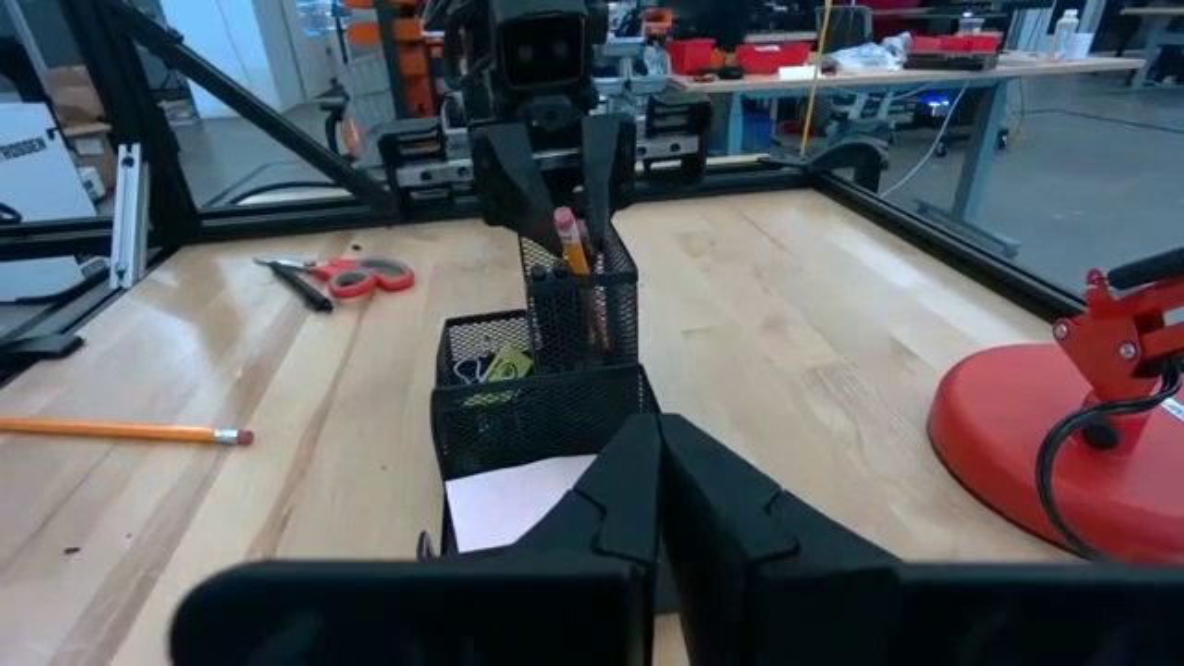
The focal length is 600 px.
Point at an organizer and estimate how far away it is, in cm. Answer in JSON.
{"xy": [581, 308], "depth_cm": 27.6}
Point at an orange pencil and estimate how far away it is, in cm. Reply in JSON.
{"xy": [39, 426], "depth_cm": 35.0}
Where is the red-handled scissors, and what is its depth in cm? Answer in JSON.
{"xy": [356, 276], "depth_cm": 51.5}
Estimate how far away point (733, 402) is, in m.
0.349
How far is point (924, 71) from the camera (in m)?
2.122
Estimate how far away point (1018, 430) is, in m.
0.278
